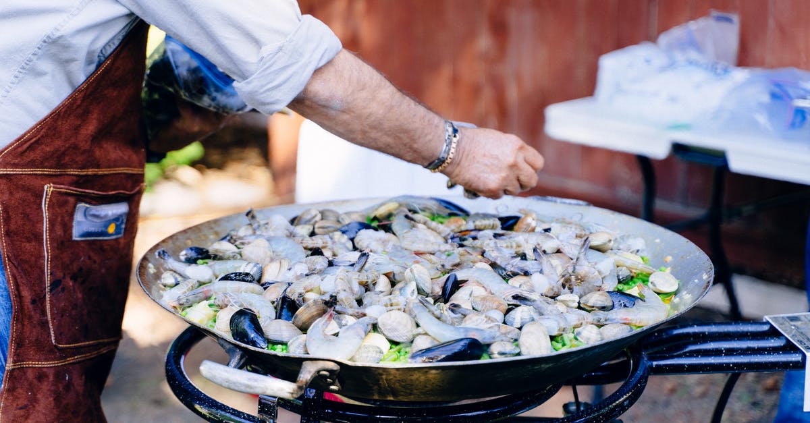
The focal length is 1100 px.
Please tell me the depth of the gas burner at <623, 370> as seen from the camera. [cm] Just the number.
134.9

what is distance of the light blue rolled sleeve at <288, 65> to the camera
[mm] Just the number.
1278

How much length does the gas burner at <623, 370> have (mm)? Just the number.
726

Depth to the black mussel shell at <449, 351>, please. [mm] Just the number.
1132

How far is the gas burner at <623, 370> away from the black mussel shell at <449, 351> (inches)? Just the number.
12.4

